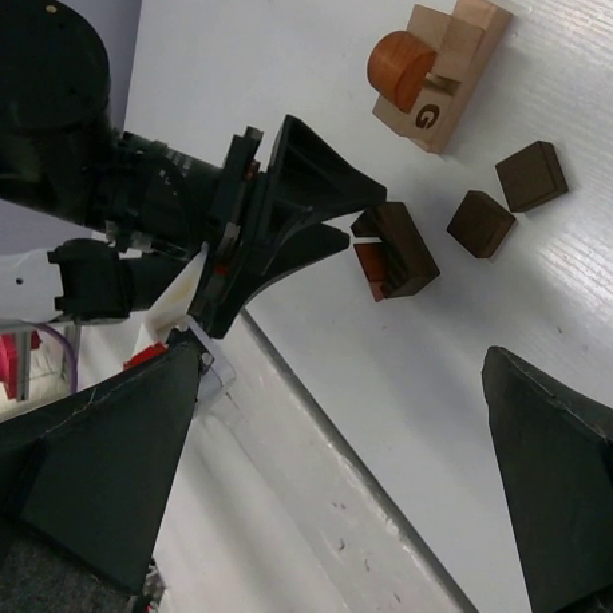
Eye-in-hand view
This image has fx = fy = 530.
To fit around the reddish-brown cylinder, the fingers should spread 3.5 centimetres.
